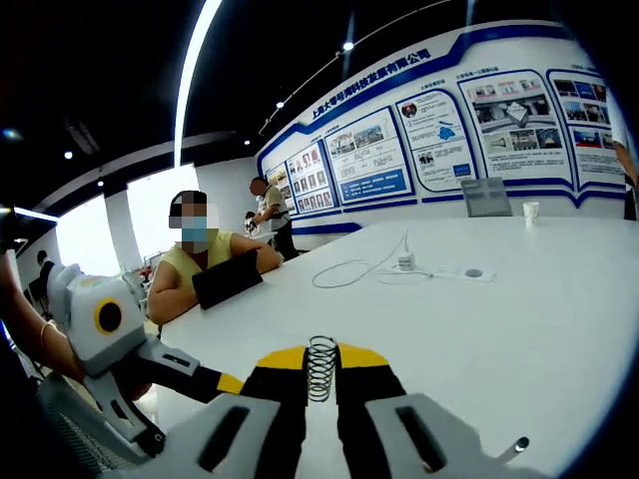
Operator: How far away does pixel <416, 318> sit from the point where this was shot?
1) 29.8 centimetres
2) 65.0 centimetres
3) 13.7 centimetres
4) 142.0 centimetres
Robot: 1
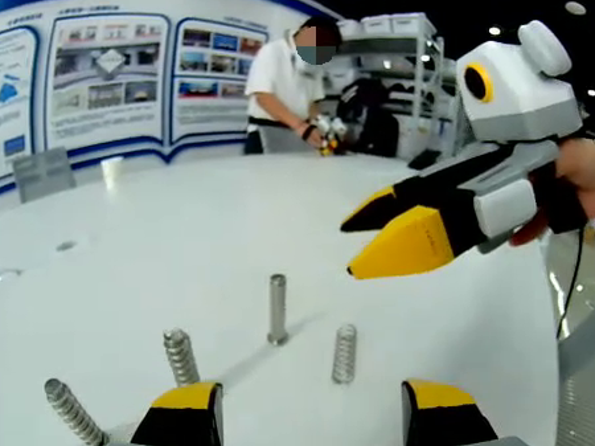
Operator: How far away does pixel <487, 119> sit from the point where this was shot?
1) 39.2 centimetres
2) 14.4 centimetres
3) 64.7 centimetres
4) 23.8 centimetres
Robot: 2
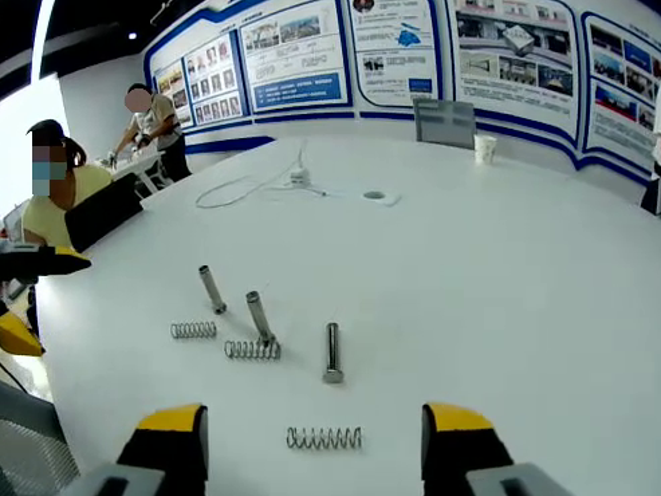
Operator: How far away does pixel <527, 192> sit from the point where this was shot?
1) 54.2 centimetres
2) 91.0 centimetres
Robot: 1
